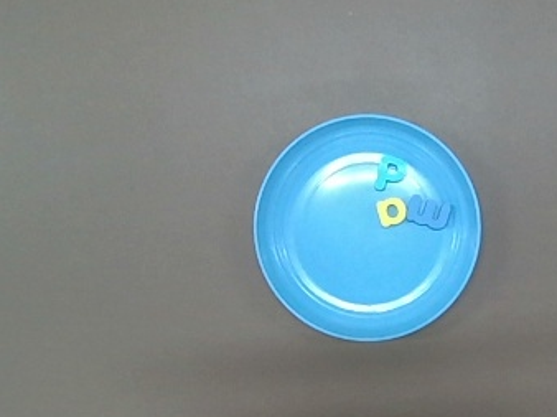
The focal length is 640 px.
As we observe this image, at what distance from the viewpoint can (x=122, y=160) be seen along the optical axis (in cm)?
61.2

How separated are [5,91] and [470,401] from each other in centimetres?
50.9

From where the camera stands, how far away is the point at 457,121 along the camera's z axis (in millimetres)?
559

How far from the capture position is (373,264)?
56.7 cm

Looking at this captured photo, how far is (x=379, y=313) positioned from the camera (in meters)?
0.563

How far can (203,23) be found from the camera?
597mm

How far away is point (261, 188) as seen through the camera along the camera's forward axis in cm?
58.3

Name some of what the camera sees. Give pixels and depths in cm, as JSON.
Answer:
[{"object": "blue plate", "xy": [318, 282], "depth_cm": 57.4}]

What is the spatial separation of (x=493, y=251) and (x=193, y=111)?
29.7 centimetres

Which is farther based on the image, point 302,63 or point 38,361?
point 38,361

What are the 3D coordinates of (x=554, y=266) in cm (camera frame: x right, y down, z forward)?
(24.8, 5.1, 54.5)

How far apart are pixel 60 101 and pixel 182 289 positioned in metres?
0.201

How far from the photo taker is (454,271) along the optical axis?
0.548 metres

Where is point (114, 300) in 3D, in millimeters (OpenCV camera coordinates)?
(-150, 87, 615)

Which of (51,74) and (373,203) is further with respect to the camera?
(51,74)

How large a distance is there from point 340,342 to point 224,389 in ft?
0.388

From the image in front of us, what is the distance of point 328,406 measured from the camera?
22.89 inches
